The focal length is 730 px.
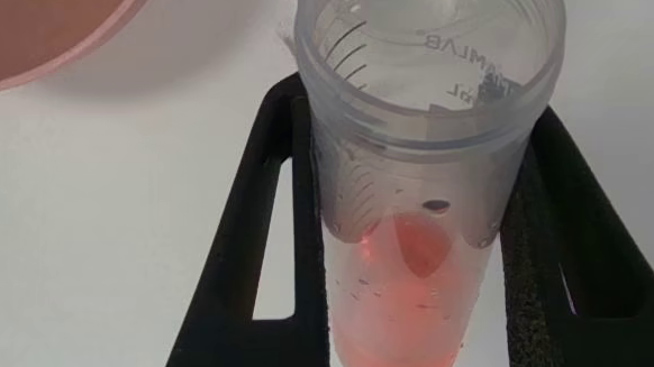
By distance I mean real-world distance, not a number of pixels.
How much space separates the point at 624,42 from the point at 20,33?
24.2 cm

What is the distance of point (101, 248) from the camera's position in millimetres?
306

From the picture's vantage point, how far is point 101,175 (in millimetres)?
303

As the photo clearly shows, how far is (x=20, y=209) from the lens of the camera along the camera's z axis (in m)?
0.30

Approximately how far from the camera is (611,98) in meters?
0.29

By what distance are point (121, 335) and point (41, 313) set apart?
3.5 cm

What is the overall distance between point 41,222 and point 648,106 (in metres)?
0.26

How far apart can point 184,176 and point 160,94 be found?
0.04 meters

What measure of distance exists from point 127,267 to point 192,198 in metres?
0.04

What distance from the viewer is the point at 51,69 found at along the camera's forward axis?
21.8cm

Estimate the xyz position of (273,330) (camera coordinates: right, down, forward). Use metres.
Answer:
(-0.006, 0.016, 0.080)

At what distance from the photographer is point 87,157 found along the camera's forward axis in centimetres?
30.3

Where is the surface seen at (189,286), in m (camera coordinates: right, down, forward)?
(-0.057, 0.042, 0.306)

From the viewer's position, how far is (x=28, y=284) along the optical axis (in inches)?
12.13

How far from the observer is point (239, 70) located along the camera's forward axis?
0.979 feet

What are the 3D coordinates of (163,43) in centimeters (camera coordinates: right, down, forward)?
(-6.7, -5.8, 29.8)

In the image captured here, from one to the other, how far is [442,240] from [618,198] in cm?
21.5

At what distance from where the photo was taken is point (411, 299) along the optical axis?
124 mm
